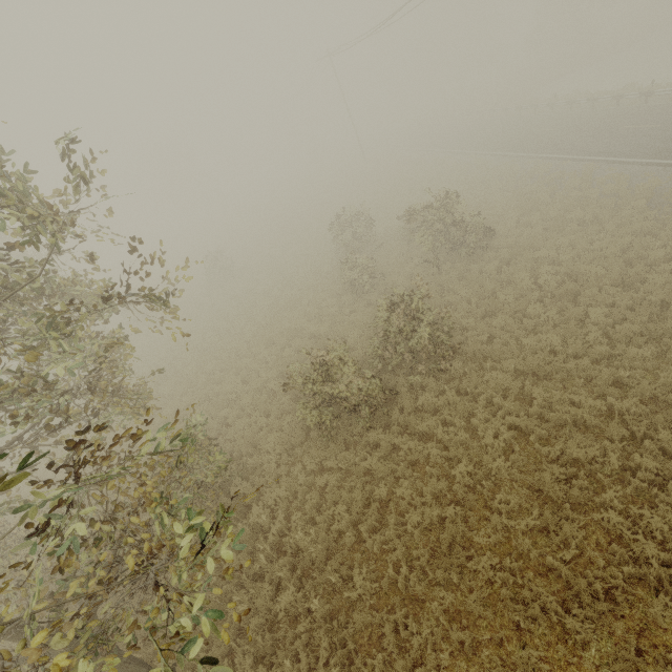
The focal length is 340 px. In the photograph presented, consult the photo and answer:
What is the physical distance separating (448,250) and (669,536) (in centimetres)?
1379

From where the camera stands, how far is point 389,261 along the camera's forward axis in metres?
19.5

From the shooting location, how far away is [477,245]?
1616cm

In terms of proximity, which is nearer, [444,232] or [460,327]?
[460,327]

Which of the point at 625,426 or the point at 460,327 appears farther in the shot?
the point at 460,327

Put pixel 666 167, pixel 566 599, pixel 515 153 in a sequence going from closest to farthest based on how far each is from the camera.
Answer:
pixel 566 599 → pixel 666 167 → pixel 515 153

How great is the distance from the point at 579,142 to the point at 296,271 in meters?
20.0

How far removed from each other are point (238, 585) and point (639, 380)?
467 inches

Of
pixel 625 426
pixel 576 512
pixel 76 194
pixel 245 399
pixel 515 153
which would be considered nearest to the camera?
pixel 76 194

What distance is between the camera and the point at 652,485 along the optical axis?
22.5 ft

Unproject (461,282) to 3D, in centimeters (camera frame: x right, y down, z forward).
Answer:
(556, -235, 1490)

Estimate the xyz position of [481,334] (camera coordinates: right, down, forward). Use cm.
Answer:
(517, -6, 1195)

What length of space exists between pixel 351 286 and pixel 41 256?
19571 millimetres

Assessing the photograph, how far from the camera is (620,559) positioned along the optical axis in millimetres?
6383

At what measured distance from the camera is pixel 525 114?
3197cm

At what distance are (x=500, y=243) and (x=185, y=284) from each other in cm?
2870

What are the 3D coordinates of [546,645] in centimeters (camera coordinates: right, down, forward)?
(373, 548, 596)

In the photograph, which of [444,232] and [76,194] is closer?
[76,194]

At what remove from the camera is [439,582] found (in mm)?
7254

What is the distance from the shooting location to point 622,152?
1808 cm

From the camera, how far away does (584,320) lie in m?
11.1
